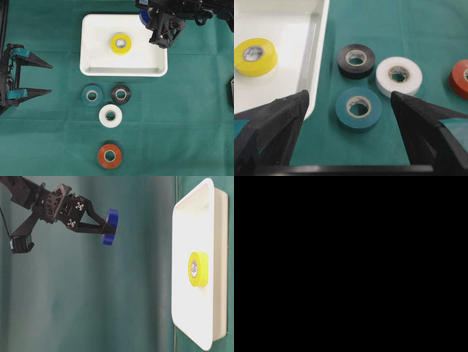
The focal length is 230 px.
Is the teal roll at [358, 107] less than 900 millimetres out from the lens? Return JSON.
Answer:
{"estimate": true}
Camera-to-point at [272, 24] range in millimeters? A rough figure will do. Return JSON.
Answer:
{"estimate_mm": 477}
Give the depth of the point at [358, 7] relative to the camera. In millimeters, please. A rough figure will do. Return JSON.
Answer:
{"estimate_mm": 510}
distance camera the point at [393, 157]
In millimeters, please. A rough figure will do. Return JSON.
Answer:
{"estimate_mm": 329}
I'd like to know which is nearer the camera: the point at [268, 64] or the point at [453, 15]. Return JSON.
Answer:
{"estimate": "point at [268, 64]"}
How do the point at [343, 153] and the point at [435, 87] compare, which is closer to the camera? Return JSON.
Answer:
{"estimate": "point at [343, 153]"}
